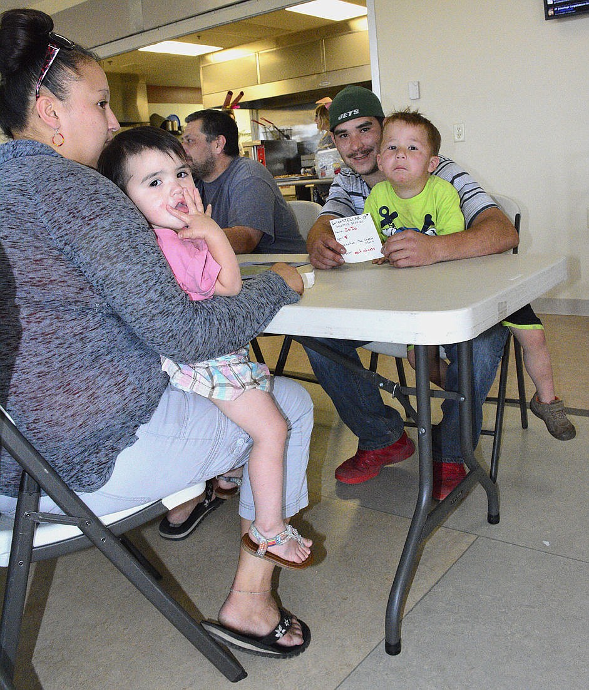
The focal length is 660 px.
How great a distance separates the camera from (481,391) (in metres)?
1.69

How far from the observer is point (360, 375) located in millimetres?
1395

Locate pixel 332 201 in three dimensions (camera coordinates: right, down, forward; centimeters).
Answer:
(12, -45, 209)

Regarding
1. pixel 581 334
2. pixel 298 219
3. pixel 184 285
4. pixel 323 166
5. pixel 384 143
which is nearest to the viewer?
pixel 184 285

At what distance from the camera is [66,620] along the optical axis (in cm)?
145

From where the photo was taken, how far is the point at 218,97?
7.80m

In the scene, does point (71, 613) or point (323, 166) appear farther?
point (323, 166)

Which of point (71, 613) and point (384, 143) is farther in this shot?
point (384, 143)

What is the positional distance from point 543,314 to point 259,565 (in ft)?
10.5

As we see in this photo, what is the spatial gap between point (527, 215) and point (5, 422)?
3.66 metres

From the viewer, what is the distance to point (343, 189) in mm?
2107

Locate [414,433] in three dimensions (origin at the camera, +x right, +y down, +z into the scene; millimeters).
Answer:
(413, 306, 2285)

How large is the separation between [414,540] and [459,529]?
412mm

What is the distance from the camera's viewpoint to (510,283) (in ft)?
3.79

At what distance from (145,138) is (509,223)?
946mm

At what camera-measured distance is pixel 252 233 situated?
91.8 inches

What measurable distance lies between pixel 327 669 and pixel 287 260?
3.58 ft

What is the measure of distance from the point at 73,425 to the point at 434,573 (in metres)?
0.90

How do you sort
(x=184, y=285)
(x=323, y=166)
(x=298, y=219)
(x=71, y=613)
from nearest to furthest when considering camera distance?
(x=184, y=285)
(x=71, y=613)
(x=298, y=219)
(x=323, y=166)

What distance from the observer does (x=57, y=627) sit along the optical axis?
1426mm

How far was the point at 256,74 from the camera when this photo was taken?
733cm

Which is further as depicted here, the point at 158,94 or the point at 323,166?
the point at 158,94

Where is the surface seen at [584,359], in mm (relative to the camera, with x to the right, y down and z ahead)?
(1294, 63, 2947)
